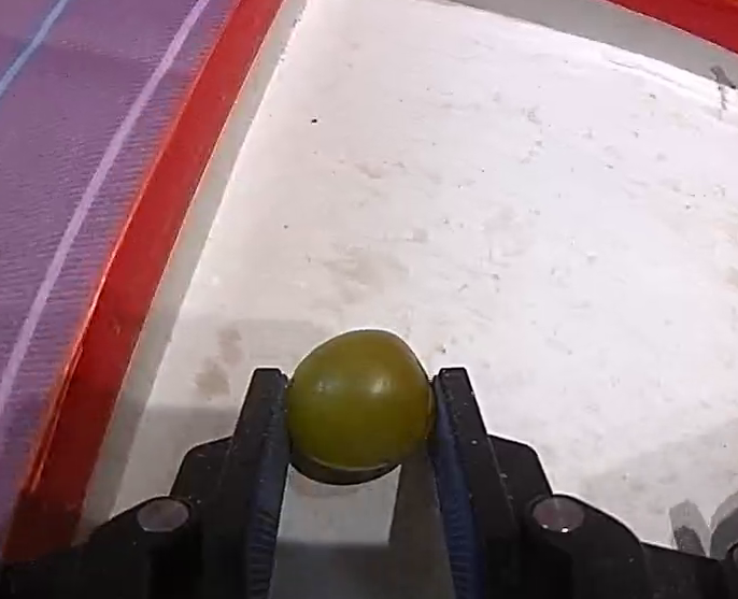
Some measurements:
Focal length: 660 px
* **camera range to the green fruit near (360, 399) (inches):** 4.4
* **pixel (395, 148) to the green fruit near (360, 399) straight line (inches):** 2.7
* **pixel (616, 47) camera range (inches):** 6.8
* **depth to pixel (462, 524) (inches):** 3.5
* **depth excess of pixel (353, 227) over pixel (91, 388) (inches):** 1.4
